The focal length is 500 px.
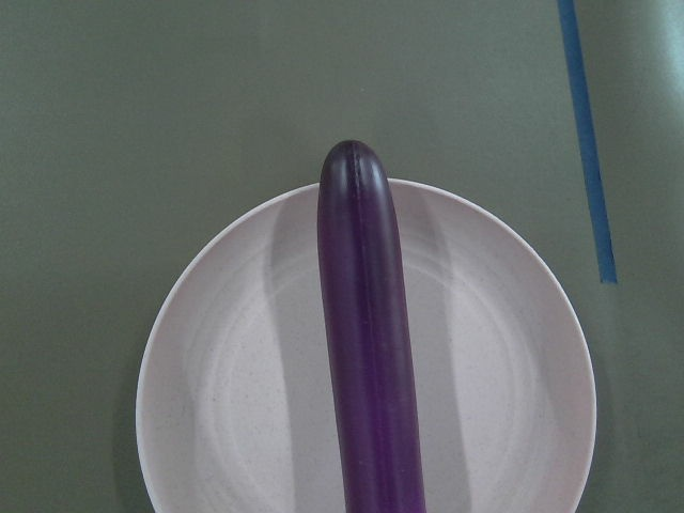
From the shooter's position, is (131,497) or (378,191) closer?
(378,191)

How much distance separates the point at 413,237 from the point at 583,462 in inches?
5.66

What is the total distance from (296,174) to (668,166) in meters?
0.226

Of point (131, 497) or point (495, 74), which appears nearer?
point (131, 497)

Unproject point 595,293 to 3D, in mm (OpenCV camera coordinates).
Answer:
(147, 20, 288)

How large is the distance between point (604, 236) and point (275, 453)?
0.224 metres

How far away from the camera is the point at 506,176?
11.51 inches

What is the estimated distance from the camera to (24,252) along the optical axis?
265mm

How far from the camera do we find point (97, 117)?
0.909 feet

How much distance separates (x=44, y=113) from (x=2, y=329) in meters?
0.120

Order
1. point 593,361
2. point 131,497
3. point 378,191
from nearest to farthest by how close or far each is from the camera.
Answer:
point 378,191
point 131,497
point 593,361

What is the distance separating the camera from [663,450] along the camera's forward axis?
0.921 feet

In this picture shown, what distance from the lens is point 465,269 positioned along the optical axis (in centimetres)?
27.5

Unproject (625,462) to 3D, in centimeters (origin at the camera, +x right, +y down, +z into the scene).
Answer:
(15.9, 11.4, 27.8)

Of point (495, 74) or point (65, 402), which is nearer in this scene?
point (65, 402)

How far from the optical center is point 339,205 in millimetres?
226

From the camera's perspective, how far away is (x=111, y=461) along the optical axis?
257mm

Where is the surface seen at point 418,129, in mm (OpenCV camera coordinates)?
(44, -76, 291)

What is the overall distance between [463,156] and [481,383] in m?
0.130

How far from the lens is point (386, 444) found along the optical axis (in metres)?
0.220

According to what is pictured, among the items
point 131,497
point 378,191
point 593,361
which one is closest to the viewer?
point 378,191

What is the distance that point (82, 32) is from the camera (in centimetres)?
28.2

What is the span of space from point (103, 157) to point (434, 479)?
0.250 m
